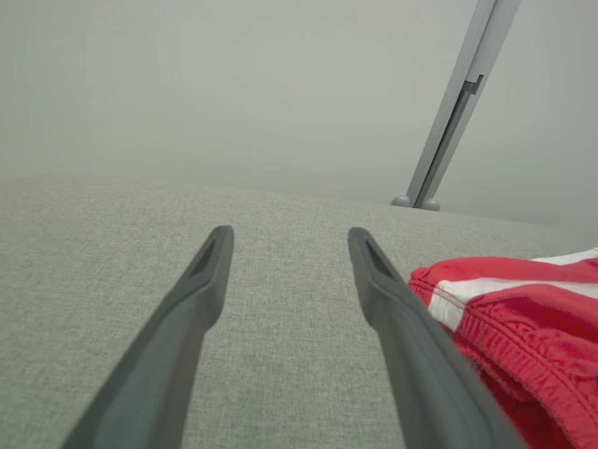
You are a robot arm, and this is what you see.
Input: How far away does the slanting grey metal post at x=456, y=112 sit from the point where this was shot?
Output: I'd say 58.4cm.
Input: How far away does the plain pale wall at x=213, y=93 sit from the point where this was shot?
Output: I'd say 56.5cm.
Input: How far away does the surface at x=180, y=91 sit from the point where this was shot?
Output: I'd say 56.6cm.
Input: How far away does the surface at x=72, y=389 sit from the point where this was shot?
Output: I'd say 15.5cm.
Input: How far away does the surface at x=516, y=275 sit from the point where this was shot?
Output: I'd say 19.6cm.
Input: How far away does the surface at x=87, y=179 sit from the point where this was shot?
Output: I'd say 35.9cm.
